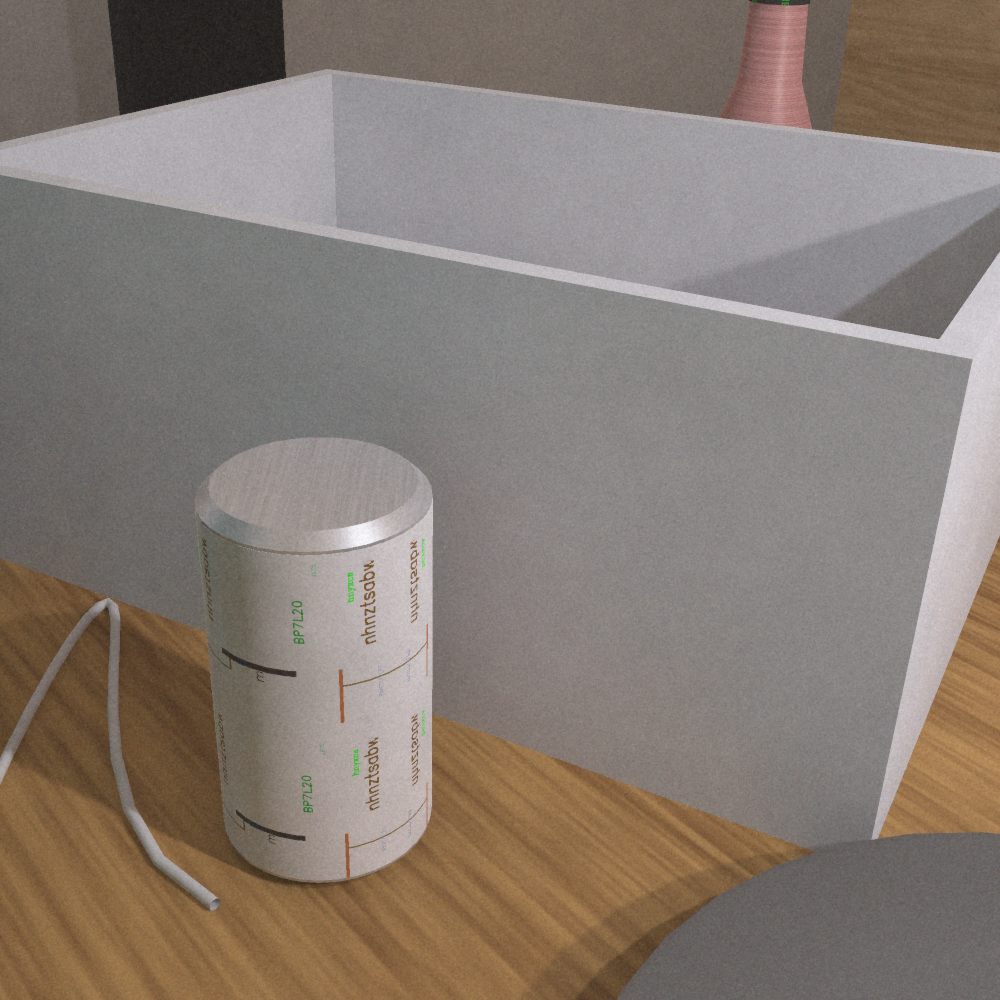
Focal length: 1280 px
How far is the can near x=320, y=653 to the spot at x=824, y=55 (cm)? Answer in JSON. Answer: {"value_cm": 376.8}
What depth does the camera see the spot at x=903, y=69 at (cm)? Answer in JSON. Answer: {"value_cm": 236.8}
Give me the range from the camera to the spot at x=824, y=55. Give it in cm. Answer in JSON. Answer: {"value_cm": 372.5}
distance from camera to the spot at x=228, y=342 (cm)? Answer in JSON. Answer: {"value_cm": 44.0}
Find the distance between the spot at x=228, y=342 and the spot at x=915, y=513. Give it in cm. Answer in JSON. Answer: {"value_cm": 23.3}
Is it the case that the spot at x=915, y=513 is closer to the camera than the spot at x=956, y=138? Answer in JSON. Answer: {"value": true}
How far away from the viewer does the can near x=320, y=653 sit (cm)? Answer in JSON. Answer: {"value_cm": 34.5}
